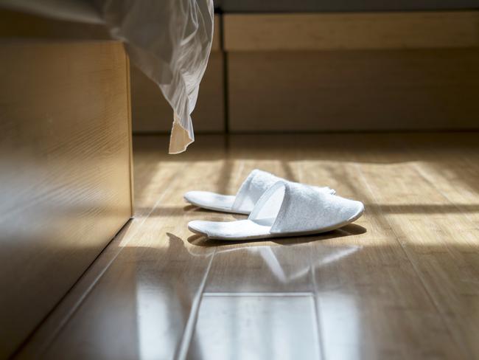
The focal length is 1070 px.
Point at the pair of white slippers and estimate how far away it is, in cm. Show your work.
Location: (274, 209)
Edge pixels: (189, 202), (362, 206)
Apparent span = sqrt((362 - 189)^2 + (206 - 202)^2) = 173 px
True span ≈ 28.0 cm
Depth = focal length * true span / apparent span = 1070 * 28.0 / 173 = 173.2 cm
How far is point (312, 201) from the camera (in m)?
1.711
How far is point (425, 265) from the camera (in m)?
1.550
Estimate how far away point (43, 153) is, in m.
1.376
